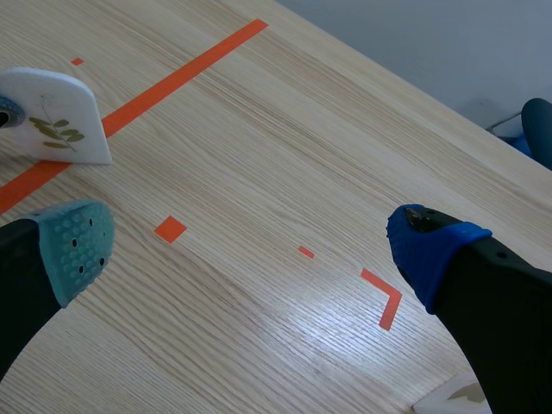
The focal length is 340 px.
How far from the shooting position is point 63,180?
10.94 inches

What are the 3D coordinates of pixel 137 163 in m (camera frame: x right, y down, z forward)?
(-0.131, -0.038, 0.305)

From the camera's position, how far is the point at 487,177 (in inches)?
16.90

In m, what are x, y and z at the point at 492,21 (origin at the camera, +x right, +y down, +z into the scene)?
(0.679, -0.592, 1.068)

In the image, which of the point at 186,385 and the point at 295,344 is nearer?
the point at 186,385

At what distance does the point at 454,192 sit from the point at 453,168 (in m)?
0.039

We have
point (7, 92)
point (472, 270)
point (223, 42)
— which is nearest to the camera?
point (472, 270)

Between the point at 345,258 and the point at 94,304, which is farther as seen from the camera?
the point at 345,258

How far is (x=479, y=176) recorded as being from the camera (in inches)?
16.75

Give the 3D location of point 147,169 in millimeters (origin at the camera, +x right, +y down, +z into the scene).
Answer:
(-122, -33, 305)

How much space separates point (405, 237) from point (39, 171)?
298mm

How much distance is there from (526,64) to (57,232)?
4.933 ft

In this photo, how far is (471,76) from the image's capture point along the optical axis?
123.9cm

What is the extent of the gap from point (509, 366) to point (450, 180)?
379mm

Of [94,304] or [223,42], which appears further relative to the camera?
[223,42]

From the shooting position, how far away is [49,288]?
0.264ft

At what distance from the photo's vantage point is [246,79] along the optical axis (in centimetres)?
40.0

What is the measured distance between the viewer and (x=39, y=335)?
221 millimetres

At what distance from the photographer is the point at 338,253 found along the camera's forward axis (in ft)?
1.037

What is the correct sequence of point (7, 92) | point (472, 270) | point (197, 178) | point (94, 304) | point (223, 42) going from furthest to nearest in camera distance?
point (223, 42) → point (197, 178) → point (94, 304) → point (7, 92) → point (472, 270)

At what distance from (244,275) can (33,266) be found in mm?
212

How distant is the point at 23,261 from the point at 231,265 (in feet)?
0.701

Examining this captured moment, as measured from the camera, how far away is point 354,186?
36.2 centimetres
